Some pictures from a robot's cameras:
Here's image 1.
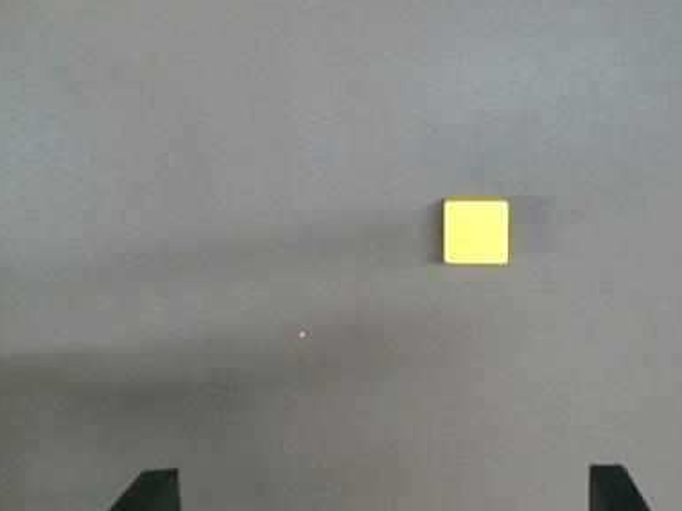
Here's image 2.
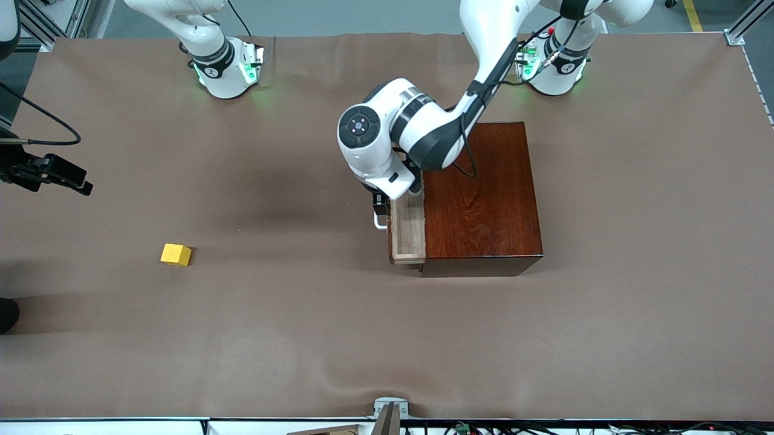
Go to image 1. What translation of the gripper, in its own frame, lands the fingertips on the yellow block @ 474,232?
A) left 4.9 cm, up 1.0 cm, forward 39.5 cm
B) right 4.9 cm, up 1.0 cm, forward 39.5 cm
B)
